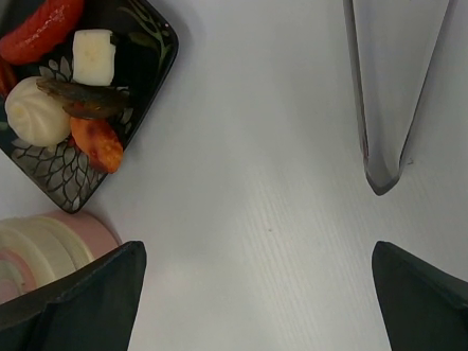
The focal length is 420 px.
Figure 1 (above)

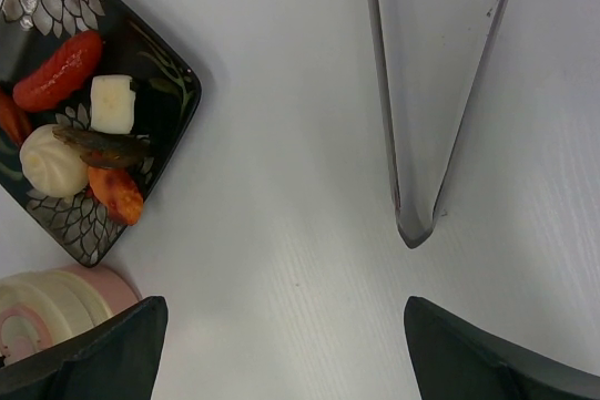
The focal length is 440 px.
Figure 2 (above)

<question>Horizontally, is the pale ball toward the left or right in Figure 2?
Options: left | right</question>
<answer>left</answer>
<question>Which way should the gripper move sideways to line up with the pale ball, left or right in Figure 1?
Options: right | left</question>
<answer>left</answer>
